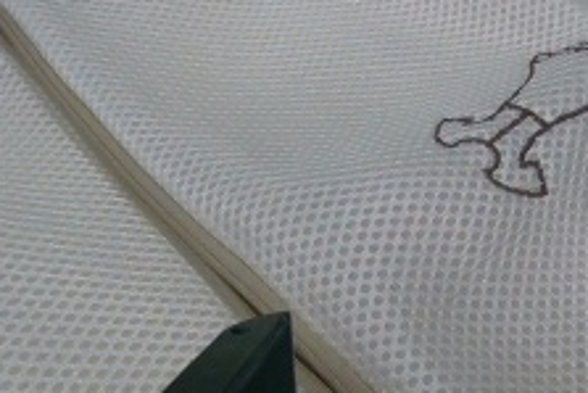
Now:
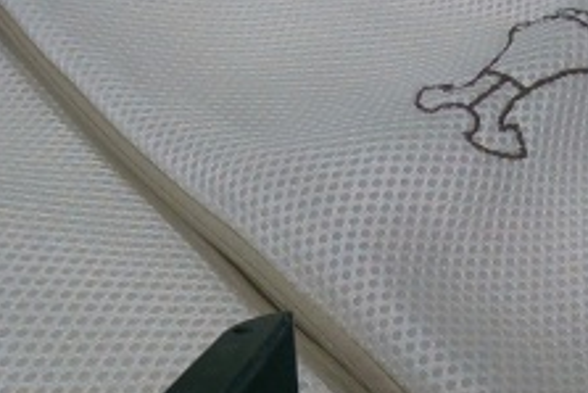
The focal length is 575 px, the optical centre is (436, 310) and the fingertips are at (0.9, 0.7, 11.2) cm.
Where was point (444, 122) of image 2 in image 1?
[463, 158]
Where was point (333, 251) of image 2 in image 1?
[348, 292]
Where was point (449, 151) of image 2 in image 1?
[468, 189]
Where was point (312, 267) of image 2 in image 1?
[327, 308]
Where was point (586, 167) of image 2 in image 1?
out of view
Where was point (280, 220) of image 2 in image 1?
[296, 257]
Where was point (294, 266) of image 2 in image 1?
[309, 306]
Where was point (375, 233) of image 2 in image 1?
[392, 274]
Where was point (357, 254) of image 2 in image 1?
[372, 296]
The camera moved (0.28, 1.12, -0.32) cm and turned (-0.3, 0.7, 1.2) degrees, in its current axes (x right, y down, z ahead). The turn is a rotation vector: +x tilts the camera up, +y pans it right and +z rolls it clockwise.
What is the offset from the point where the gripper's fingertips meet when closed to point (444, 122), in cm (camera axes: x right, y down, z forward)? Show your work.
In image 1: (463, 158)
Lens distortion: small
Corrected for the turn = (463, 158) rotated by (0.3, -0.7, -1.2) degrees = (453, 154)
Shift in y = 154 - 122 = 32 px
Pixels from centre = 154 - 310 = -156 px
Depth = (focal length * move down - pixels from centre * move ahead) / shift = (575 * 1.12 - (-156) * (-0.32)) / 32 = (644 - 49.92) / 32 = 594.08 / 32 = 18.6 cm
Right of the camera = (x - centre x) * depth / focal length = (444 - 436) * 18.6 / 575 = 0.3 cm
Down from the camera = (y - centre y) * depth / focal length = (122 - 310) * 18.6 / 575 = -6.1 cm
From the fingertips = (right, down, depth) - fingertips = (0.3, -6.1, 18.6) - (0.9, 0.7, 11.2) = (-0.6, -6.8, 7.4) cm
Between the fingers? no
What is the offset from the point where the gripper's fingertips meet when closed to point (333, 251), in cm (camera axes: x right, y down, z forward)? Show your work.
In image 1: (348, 292)
Lens distortion: small
Corrected for the turn = (348, 292) rotated by (0.3, -0.7, -1.2) degrees = (340, 291)
Shift in y = 291 - 251 = 40 px
Pixels from centre = 291 - 310 = -19 px
Depth = (focal length * move down - pixels from centre * move ahead) / shift = (575 * 1.12 - (-19) * (-0.32)) / 40 = (644 - 6.08) / 40 = 637.92 / 40 = 15.9 cm
Right of the camera = (x - centre x) * depth / focal length = (333 - 436) * 15.9 / 575 = -2.8 cm
Down from the camera = (y - centre y) * depth / focal length = (251 - 310) * 15.9 / 575 = -1.6 cm
From the fingertips = (right, down, depth) - fingertips = (-2.8, -1.6, 15.9) - (0.9, 0.7, 11.2) = (-3.7, -2.3, 4.7) cm
Between the fingers? no
